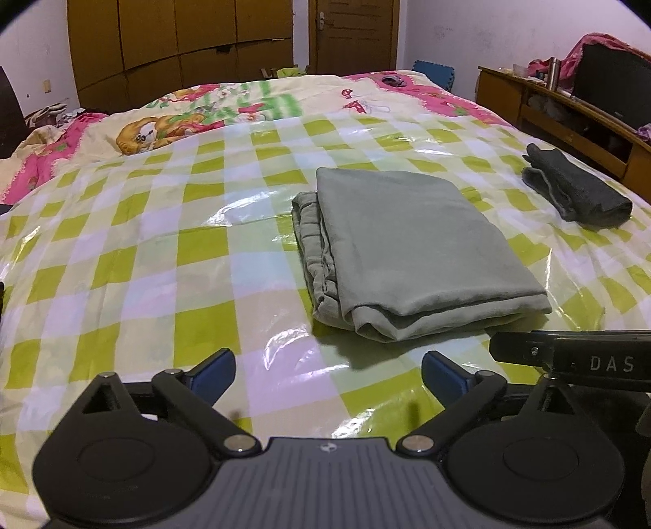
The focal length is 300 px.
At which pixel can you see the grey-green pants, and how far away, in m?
[411,252], 0.254 m

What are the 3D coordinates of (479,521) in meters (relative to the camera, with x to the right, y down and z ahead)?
(0.026, 0.041, 0.035)

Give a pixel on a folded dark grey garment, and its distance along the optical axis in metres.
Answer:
[578, 195], 0.348 metres

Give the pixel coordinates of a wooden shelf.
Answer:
[570, 118]

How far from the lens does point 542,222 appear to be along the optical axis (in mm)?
335

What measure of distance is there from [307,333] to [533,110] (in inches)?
59.72

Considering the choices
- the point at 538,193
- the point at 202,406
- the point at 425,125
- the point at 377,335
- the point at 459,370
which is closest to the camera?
the point at 202,406

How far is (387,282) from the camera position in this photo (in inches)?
8.50

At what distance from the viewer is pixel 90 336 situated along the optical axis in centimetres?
21.1

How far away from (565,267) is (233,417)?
13.36 inches

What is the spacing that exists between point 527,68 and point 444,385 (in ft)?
6.184

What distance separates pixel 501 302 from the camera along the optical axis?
0.208m

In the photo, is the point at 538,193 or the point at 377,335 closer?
the point at 377,335

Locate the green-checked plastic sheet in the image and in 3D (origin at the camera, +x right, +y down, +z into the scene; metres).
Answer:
(163, 261), at (-0.168, -0.021, 0.277)

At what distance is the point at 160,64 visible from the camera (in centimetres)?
148.1

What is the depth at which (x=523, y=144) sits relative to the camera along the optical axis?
0.582 metres

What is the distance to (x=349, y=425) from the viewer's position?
164 millimetres

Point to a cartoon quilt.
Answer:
(244, 110)

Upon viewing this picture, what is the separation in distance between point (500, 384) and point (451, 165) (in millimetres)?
450

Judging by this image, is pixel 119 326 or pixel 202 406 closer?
pixel 202 406

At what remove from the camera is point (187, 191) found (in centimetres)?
36.0

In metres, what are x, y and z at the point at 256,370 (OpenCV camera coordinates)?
(-0.049, 0.061, 0.200)
